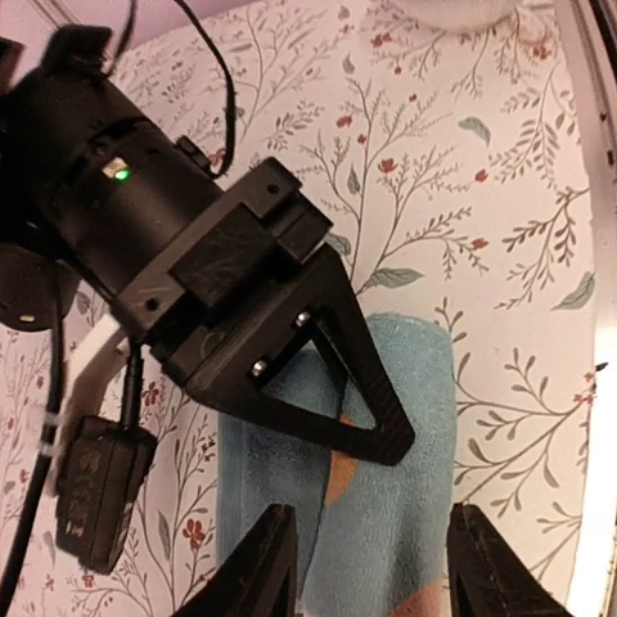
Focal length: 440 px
Forward gap along the gripper's pointing direction between gripper tips and the towel at <370, 517>? Counting only the direction the gripper points, the towel at <370, 517> is ahead of the jaw tips by 1.5 inches.
Are you pointing at the towel at <370, 517> closely enough that the miss is under 0.9 inches? No.
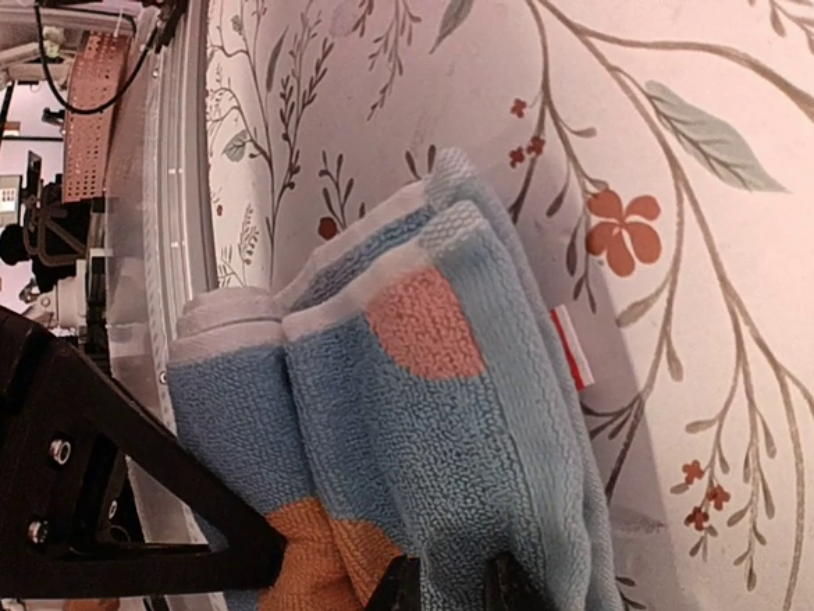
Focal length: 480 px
Forward gap along the gripper's pointing direction between gripper tips and the towel at <443, 446>? Counting only the direction the gripper points, the towel at <443, 446> is ahead of the jaw tips by 0.4 inches.
Are you pointing at the towel at <443, 446> closely enough that the miss is under 0.6 inches? No.
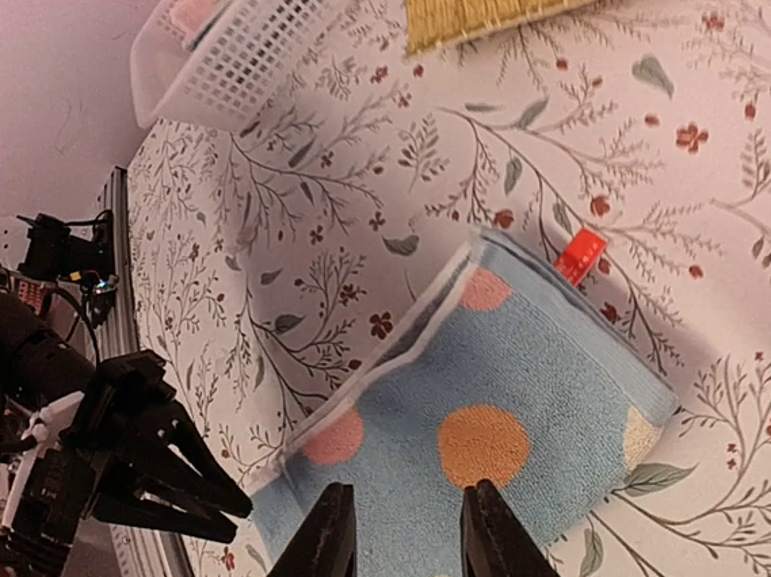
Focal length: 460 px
Forward gap along the gripper's pointing direction between gripper tips and the red tag? Counting only the direction the gripper points, the red tag is ahead of the jaw tips by 5.0 inches.
Are you pointing at the red tag closely enough that the miss is under 1.6 inches? No.
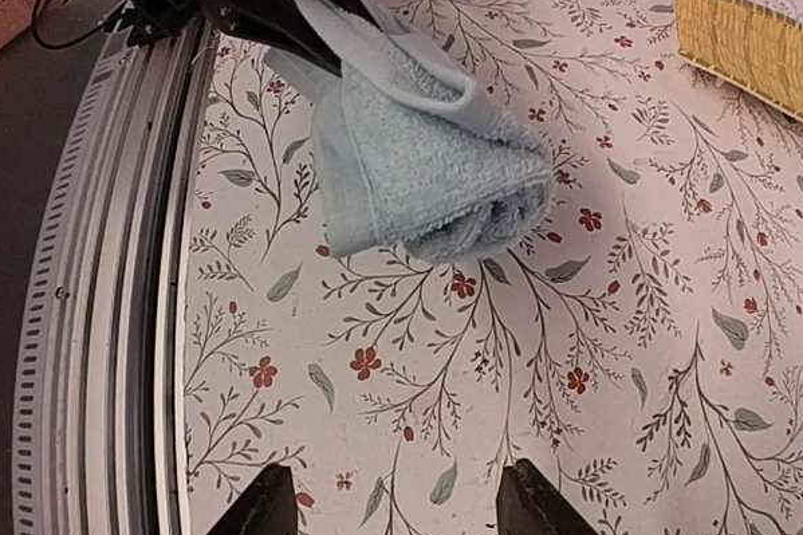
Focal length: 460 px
Forward gap along the gripper's pointing direction between gripper tips and the plain light-blue towel at <429, 169>? Counting only the direction the gripper points, the plain light-blue towel at <429, 169> is ahead of the jaw tips by 3.2 inches.
Are you pointing at the plain light-blue towel at <429, 169> closely enough that the miss is under 1.5 inches? No.
